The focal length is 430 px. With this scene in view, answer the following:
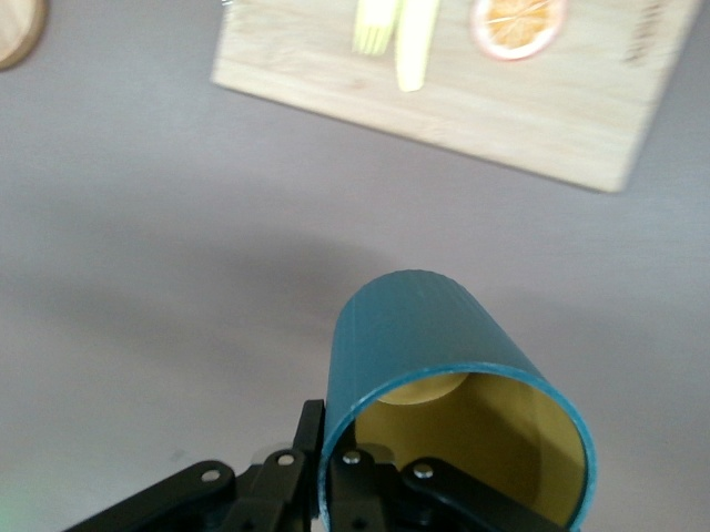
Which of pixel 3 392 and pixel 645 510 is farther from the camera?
pixel 3 392

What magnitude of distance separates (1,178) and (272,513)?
468 mm

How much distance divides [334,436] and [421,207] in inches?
10.23

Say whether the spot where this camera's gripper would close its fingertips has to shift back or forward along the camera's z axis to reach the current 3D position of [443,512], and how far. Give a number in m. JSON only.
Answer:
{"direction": "back", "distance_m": 0.065}

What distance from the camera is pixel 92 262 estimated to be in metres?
0.40

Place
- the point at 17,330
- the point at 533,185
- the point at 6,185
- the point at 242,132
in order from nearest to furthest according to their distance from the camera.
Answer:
the point at 533,185 → the point at 242,132 → the point at 6,185 → the point at 17,330

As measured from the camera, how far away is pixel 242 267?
0.38m

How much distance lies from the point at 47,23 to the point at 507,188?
41.5 centimetres

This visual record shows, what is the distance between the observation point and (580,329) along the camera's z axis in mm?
351

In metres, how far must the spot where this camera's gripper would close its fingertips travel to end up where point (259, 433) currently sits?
0.28

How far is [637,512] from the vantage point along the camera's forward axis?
14.45 inches

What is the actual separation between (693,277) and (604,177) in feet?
0.36

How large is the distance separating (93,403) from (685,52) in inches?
23.45

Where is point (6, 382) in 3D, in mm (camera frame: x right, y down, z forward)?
(-365, 120, 442)

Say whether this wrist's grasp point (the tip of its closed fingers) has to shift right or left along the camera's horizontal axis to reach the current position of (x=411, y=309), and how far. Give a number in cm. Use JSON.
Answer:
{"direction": "right", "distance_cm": 3.1}

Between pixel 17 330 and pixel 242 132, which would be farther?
pixel 17 330

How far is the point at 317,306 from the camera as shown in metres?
0.38

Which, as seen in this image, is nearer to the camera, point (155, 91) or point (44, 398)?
point (155, 91)

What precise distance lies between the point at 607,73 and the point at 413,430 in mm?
279

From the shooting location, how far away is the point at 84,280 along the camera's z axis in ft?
1.34

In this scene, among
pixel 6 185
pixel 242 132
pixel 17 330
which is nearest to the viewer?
pixel 242 132

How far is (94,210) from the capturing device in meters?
0.39

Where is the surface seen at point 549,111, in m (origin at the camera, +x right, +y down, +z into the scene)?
(0.140, -0.115, 0.312)

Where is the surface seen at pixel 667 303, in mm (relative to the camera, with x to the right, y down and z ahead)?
(244, 28, 335)

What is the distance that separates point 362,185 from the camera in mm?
356

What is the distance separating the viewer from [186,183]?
14.76 inches

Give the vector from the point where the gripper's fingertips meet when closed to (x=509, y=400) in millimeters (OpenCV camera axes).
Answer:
(77, -2, 23)
